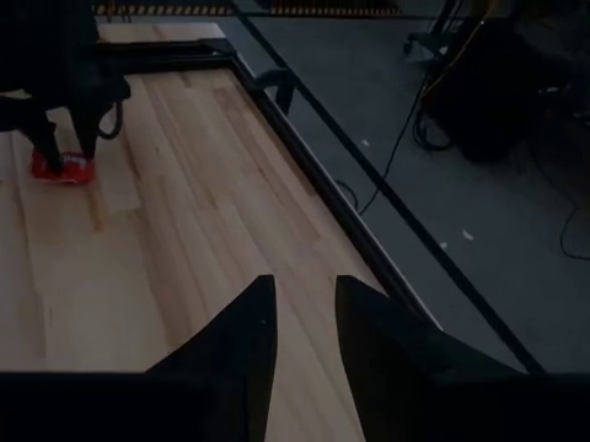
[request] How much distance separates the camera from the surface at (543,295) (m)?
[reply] 1.8 metres.
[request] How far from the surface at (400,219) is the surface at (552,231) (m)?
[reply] 0.9 metres.
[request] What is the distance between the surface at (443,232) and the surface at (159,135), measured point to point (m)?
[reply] 1.6 metres.
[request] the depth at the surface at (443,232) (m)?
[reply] 1.9 metres.
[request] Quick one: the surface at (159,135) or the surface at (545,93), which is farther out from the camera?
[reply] The surface at (545,93).
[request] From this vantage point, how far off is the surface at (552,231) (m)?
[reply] 2.1 metres.
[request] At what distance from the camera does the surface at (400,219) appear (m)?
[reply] 1.9 metres.
